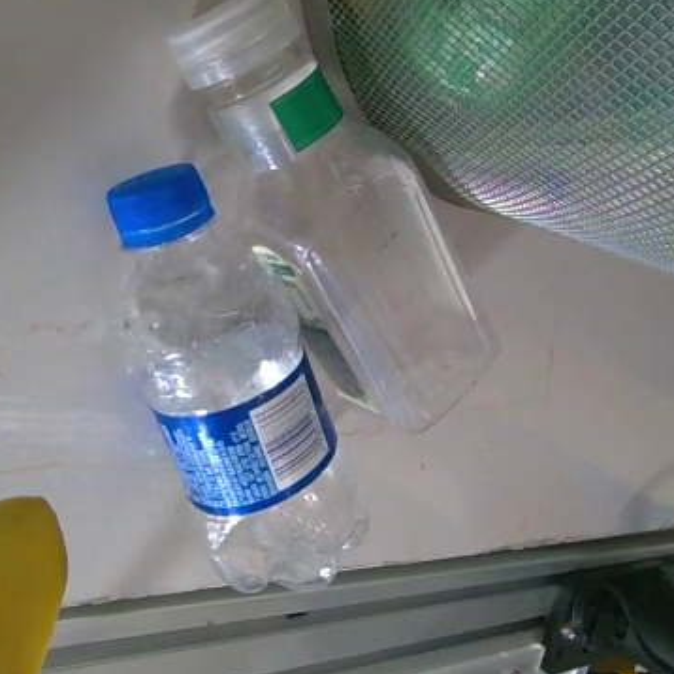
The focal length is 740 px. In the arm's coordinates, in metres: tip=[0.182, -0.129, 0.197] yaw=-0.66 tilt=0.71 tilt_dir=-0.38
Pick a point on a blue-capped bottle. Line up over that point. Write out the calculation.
Blue-capped bottle: pixel (219, 362)
Going straight down, the gripper lands at: (14, 255)
Gap right in the picture ≈ 0.047 m
Gap up in the picture ≈ -0.034 m
Picture right, in the arm's axes = (cos(yaw), sin(yaw)) = (cos(-0.66), sin(-0.66)) = (0.790, -0.613)
Picture up, in the arm's axes = (-sin(yaw), cos(yaw)) = (0.613, 0.790)
Move = gap right · picture right + gap up · picture up = 0.047 · (0.790, -0.613) + (-0.034) · (0.613, 0.790) = (0.016, -0.056) m
Goal = tip + move = (0.182, -0.129) + (0.016, -0.056) = (0.198, -0.185) m
Length of the move = √(0.016² + (-0.056)²) = 0.058 m
Lined up before moving (within 0.02 m)? 0.058 ≥ 0.02, so no
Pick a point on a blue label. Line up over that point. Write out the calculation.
Blue label: pixel (249, 456)
Going straight down, the gripper lands at: (14, 255)
Gap right in the picture ≈ 0.051 m
Gap up in the picture ≈ -0.067 m
Picture right, in the arm's axes = (cos(yaw), sin(yaw)) = (cos(-0.66), sin(-0.66)) = (0.790, -0.613)
Picture up, in the arm's axes = (-sin(yaw), cos(yaw)) = (0.613, 0.790)
Move = gap right · picture right + gap up · picture up = 0.051 · (0.790, -0.613) + (-0.067) · (0.613, 0.790) = (-0.001, -0.084) m
Goal = tip + move = (0.182, -0.129) + (-0.001, -0.084) = (0.181, -0.213) m
Length of the move = √((-0.001)² + (-0.084)²) = 0.084 m
Lined up before moving (within 0.02 m)? 0.084 ≥ 0.02, so no
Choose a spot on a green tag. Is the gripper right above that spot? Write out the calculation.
Green tag: pixel (307, 110)
Going straight down, the gripper lands at: (14, 255)
Gap right in the picture ≈ 0.087 m
Gap up in the picture ≈ 0.042 m
Picture right, in the arm's axes = (cos(yaw), sin(yaw)) = (cos(-0.66), sin(-0.66)) = (0.790, -0.613)
Picture up, in the arm's axes = (-sin(yaw), cos(yaw)) = (0.613, 0.790)
Move = gap right · picture right + gap up · picture up = 0.087 · (0.790, -0.613) + 0.042 · (0.613, 0.790) = (0.094, -0.020) m
Goal = tip + move = (0.182, -0.129) + (0.094, -0.020) = (0.276, -0.149) m
Length of the move = √(0.094² + (-0.020)²) = 0.096 m
Lined up (within 0.02 m)? 0.096 ≥ 0.02, so no
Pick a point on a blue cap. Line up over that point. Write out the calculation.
Blue cap: pixel (160, 204)
Going straight down, the gripper lands at: (14, 255)
Gap right in the picture ≈ 0.038 m
Gap up in the picture ≈ 0.016 m
Picture right, in the arm's axes = (cos(yaw), sin(yaw)) = (cos(-0.66), sin(-0.66)) = (0.790, -0.613)
Picture up, in the arm's axes = (-sin(yaw), cos(yaw)) = (0.613, 0.790)
Move = gap right · picture right + gap up · picture up = 0.038 · (0.790, -0.613) + 0.016 · (0.613, 0.790) = (0.040, -0.011) m
Goal = tip + move = (0.182, -0.129) + (0.040, -0.011) = (0.222, -0.140) m
Length of the move = √(0.040² + (-0.011)²) = 0.041 m
Lined up before moving (within 0.02 m)? 0.041 ≥ 0.02, so no
